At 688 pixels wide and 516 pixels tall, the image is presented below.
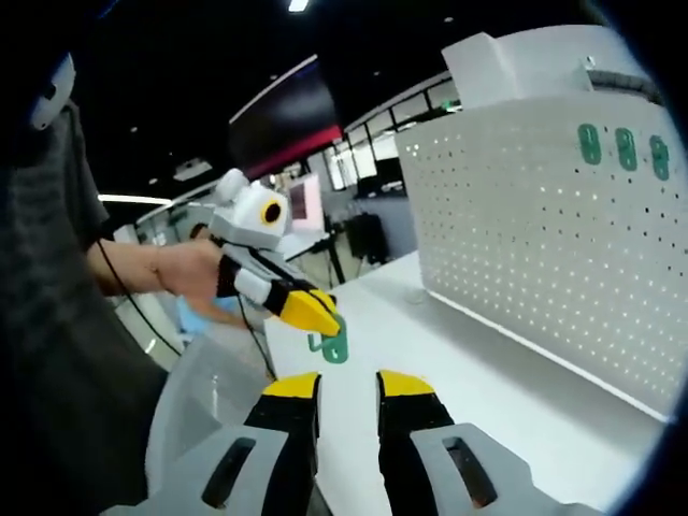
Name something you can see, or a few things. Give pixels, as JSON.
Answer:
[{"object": "green hook assembly", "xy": [334, 345]}]

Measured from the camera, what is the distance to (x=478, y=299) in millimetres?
377

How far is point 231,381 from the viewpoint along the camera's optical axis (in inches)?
11.83

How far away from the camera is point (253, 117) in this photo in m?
0.716

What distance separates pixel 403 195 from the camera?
2375 mm

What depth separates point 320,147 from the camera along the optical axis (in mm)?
660

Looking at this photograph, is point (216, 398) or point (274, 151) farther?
point (274, 151)

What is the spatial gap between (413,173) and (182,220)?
5620 mm

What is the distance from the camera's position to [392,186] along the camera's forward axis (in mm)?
2850

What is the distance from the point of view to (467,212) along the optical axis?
33.4 centimetres

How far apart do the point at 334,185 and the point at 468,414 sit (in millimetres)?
5859

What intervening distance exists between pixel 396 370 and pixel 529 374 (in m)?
0.227

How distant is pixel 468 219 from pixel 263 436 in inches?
15.23

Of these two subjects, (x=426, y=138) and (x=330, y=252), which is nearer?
(x=426, y=138)

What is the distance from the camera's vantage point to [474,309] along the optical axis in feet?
1.299

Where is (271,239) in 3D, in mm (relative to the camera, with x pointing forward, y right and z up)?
(218, -77, 27)

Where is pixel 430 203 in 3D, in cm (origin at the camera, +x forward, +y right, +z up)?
(40.8, 15.8, 12.1)

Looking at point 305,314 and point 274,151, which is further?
point 274,151
